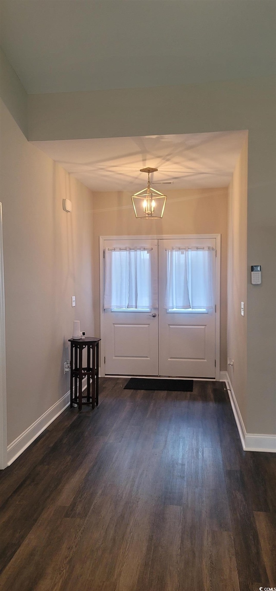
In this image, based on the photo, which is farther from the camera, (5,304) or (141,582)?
(5,304)

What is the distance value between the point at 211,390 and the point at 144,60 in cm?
369

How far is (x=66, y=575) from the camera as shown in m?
1.95

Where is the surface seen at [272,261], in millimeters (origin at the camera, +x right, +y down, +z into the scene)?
(1072, -269, 3219)

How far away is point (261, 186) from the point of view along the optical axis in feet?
10.5

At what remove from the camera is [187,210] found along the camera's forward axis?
5488 millimetres

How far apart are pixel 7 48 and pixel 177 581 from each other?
3576 mm

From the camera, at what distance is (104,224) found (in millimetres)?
5711

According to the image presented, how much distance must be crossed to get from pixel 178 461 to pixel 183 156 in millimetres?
2737

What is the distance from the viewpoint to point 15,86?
324cm

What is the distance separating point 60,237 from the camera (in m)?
4.32

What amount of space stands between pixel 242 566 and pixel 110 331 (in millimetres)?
3930

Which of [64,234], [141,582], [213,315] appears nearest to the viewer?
[141,582]

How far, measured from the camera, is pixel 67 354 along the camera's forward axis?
455 centimetres

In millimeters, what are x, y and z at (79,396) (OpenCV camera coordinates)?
(-620, 1085, 4324)

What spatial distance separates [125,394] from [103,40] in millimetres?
3677

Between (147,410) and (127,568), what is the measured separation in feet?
7.83

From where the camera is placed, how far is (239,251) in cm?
390

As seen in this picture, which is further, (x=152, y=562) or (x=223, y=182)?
(x=223, y=182)

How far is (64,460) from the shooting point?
3.16m

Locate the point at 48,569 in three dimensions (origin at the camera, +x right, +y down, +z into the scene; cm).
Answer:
(-44, 135, 199)

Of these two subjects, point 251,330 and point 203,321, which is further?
point 203,321

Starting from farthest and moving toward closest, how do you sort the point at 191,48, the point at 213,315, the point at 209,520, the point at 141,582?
the point at 213,315, the point at 191,48, the point at 209,520, the point at 141,582
